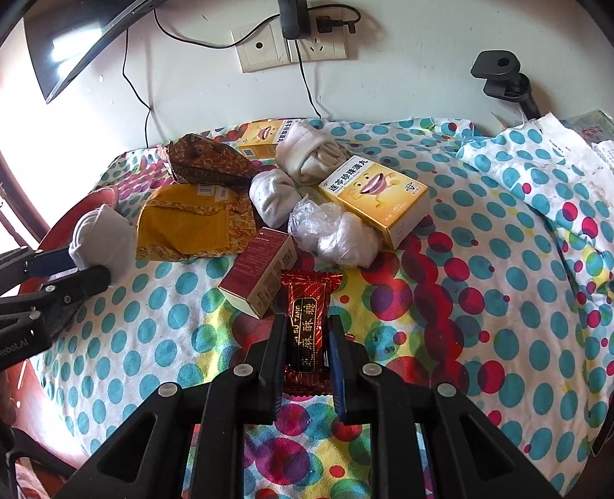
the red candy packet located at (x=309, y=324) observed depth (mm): 109
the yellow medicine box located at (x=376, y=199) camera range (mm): 184
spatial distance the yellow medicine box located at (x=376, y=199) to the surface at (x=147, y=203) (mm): 208
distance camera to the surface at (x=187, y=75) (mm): 333
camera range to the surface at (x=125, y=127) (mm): 433
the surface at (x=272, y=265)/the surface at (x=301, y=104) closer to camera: surface at (x=272, y=265)
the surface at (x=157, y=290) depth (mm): 210
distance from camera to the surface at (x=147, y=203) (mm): 202
